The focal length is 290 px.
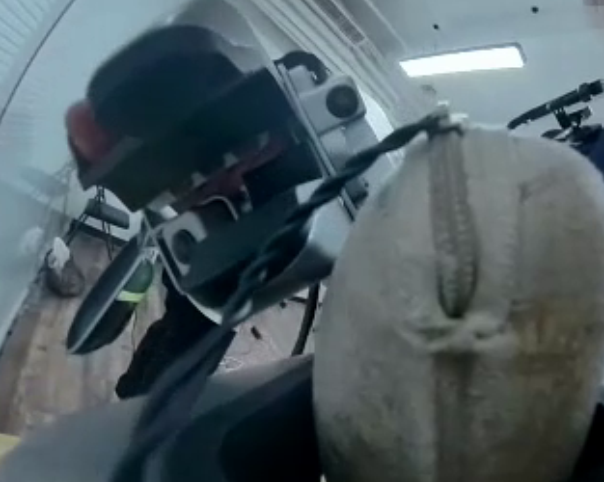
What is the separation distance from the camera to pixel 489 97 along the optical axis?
8.543 feet

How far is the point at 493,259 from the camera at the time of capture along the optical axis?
0.05 meters

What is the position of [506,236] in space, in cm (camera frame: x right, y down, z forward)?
(4.3, 0.0, 5.1)

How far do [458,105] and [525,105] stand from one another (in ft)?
2.96

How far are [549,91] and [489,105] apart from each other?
2.627ft

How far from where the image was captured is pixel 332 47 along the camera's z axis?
2.67 metres

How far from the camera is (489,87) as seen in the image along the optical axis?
2.48 m

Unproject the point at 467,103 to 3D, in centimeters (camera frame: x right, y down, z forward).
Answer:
(194.7, -173.0, 291.8)

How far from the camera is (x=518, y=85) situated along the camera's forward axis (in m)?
2.18

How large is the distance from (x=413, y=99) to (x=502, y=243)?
3890mm

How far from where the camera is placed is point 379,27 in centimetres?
261.1

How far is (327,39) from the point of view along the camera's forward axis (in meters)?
2.62

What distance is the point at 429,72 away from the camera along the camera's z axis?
7.051 ft

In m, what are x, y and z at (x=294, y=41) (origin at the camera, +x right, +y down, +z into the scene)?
(-0.219, -2.081, 2.782)

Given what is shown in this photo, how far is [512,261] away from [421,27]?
334.6cm

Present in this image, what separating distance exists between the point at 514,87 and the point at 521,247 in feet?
11.37

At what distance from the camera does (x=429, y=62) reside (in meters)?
2.04
